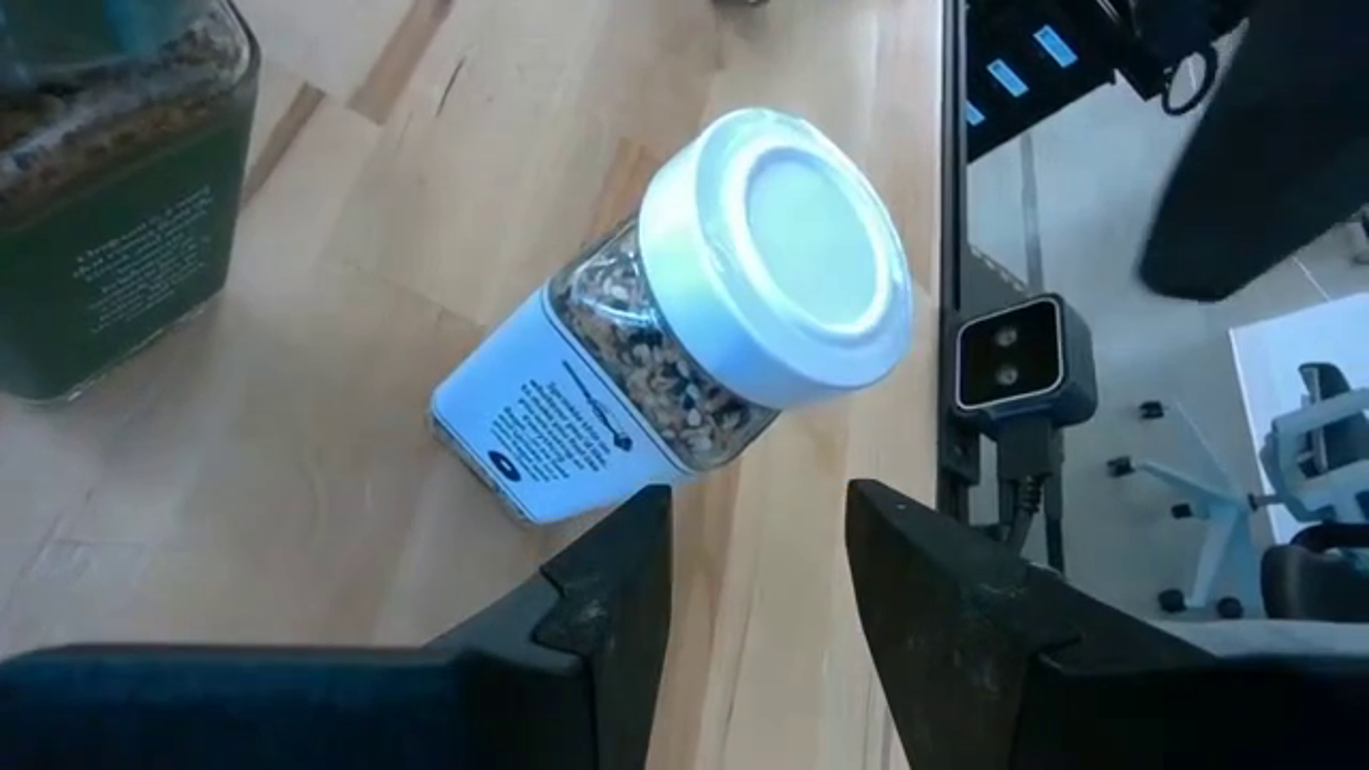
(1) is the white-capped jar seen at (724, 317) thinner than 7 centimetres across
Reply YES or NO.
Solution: YES
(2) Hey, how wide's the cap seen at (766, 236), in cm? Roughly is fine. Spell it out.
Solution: four centimetres
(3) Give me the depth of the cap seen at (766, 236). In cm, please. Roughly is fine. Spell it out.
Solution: ten centimetres
